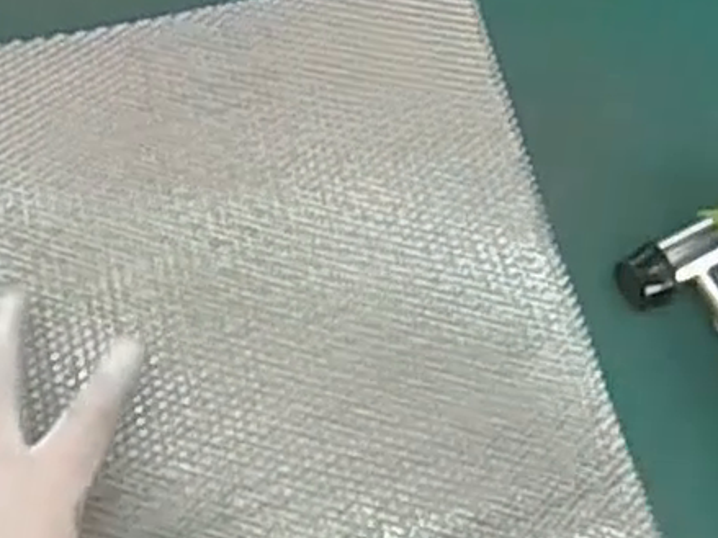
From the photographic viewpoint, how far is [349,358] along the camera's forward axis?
504mm

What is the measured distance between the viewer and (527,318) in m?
0.504

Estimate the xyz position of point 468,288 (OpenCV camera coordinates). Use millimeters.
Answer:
(48, 9, 514)

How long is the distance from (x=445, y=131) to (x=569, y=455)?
6.36 inches

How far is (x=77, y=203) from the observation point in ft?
1.732

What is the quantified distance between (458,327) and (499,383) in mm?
31

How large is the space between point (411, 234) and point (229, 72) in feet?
0.392

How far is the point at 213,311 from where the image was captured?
0.511 m

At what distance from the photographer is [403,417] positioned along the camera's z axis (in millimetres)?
493

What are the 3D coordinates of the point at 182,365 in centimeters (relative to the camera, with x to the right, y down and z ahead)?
(-7.5, 4.1, 49.9)

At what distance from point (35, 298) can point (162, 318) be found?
0.055 metres

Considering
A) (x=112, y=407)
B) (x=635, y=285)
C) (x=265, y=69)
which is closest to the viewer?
(x=112, y=407)

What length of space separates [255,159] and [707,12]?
0.237 meters

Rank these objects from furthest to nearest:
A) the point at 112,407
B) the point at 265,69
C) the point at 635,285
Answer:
the point at 265,69
the point at 635,285
the point at 112,407

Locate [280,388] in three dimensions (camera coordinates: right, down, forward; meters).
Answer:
(-0.033, 0.051, 0.499)

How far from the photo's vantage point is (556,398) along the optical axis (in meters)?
0.488

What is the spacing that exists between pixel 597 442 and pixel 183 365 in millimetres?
177

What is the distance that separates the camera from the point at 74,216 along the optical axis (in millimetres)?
524

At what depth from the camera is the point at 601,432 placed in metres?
0.480

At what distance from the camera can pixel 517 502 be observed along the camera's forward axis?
1.560 ft

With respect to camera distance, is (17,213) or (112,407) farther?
(17,213)

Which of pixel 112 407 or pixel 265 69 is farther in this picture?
pixel 265 69

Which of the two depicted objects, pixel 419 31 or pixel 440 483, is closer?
pixel 440 483
